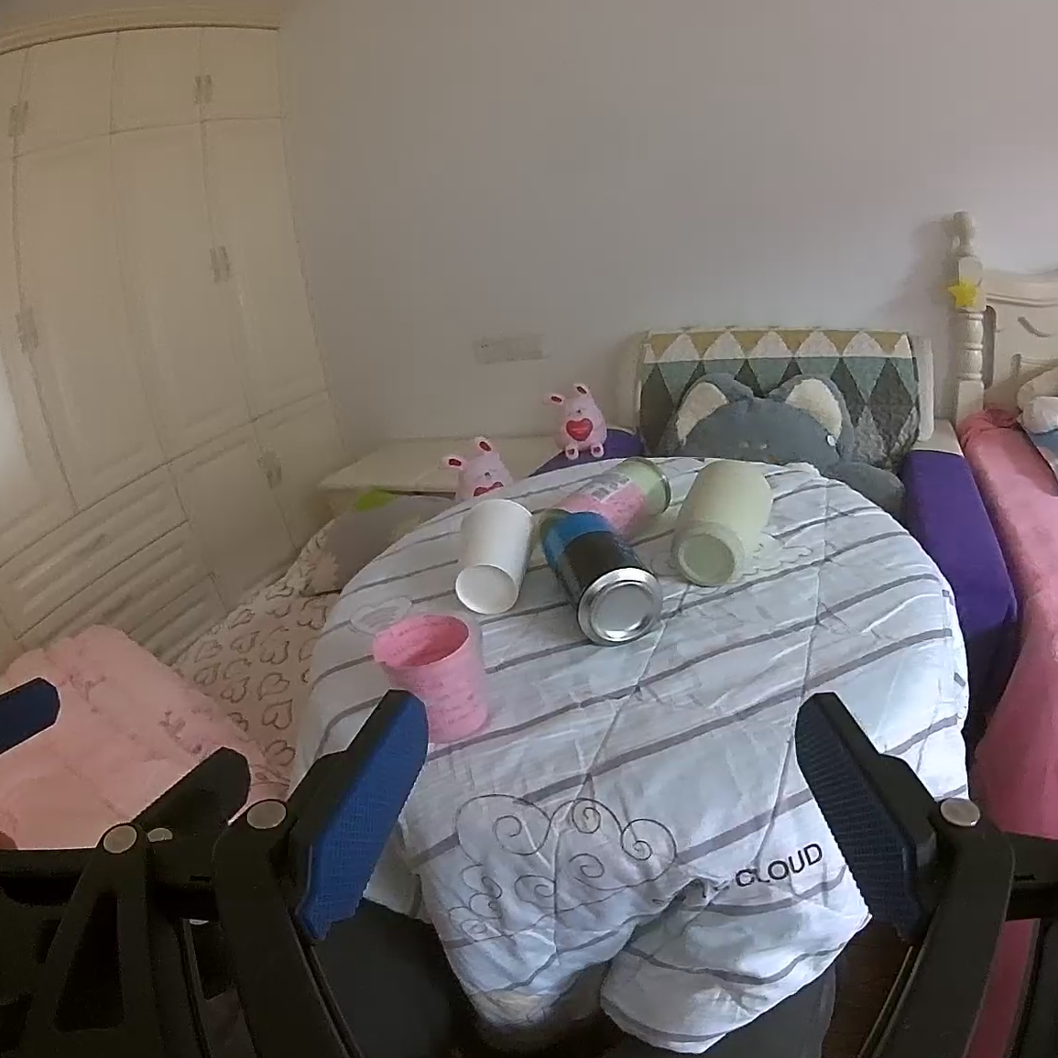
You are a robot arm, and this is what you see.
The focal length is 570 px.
<question>Relative to the grey cat cushion at (758, 420), how far left/right, up/down and forward/back is the white cup at (494, 553), using the camera's directions? I need it in inches.</question>
<answer>left 15.8 / down 10.7 / back 26.0</answer>
<question>Locate the white cup at (494, 553) first; is the pale green cup at (723, 523) on its left or right side in the image?</question>
<answer>right</answer>
<question>The pale green cup at (723, 523) wider than 6 inches?</question>
<answer>No.</answer>
<question>If someone dragged the pale green cup at (723, 523) to the grey cat cushion at (758, 420), would that drag bring the object closer to the camera or farther from it?</question>
<answer>farther</answer>
